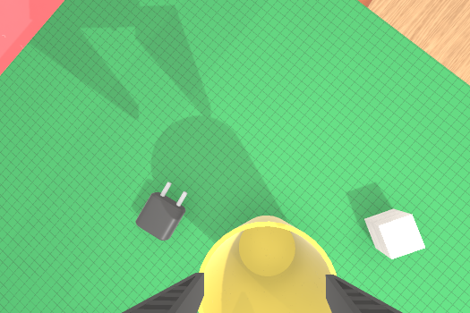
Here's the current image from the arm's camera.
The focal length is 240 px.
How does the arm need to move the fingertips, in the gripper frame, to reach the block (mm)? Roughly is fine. right by 114; up by 1; forward by 91
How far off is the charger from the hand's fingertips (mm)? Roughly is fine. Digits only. 145
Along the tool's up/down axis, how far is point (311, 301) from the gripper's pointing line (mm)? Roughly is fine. down by 39
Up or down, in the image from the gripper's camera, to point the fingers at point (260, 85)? up
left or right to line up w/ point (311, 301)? right
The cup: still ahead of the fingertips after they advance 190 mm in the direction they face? No
